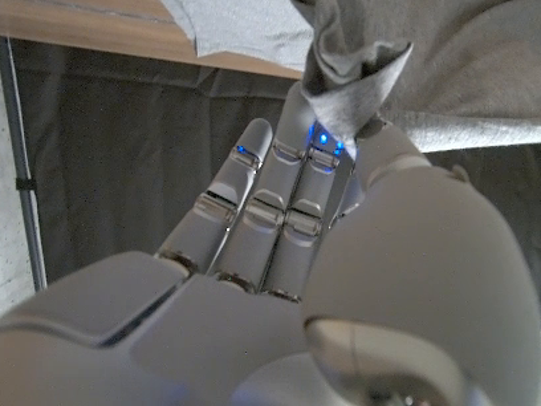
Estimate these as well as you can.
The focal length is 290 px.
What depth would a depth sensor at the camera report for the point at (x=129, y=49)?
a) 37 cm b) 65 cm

b)

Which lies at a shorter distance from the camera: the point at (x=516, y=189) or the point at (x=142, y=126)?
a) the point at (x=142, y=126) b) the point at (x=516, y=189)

a)

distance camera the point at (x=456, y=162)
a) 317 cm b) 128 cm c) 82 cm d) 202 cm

c)

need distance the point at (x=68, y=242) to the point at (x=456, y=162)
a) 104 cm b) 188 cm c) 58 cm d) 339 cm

a)

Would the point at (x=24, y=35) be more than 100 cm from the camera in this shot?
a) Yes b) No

b)

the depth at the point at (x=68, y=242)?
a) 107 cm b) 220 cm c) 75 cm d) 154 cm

c)

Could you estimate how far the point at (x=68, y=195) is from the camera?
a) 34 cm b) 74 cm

b)

